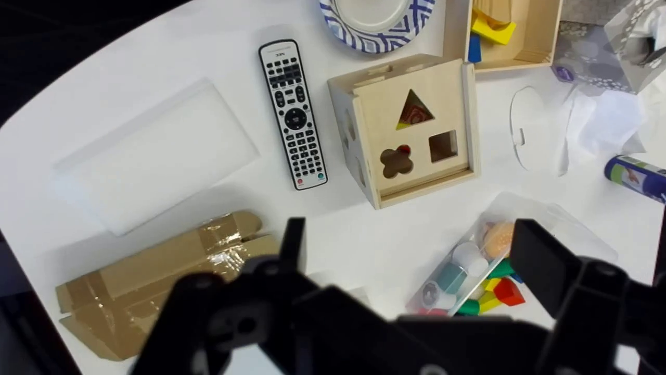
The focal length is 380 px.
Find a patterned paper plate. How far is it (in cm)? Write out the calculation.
Position in the image: (375, 25)
Endpoints: (329, 26), (424, 26)
Size in the image = 424 - 329 = 95 px
Actual size ≈ 12.3 cm
Distance = focal length · actual size / size in the image = 380 · 12.3 / 95 = 49.2 cm
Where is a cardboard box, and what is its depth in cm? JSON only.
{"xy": [112, 300], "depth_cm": 52.1}
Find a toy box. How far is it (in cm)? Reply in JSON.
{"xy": [403, 100], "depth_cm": 42.3}
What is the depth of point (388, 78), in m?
0.410
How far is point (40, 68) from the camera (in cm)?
113.1
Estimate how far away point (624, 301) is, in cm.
9.7
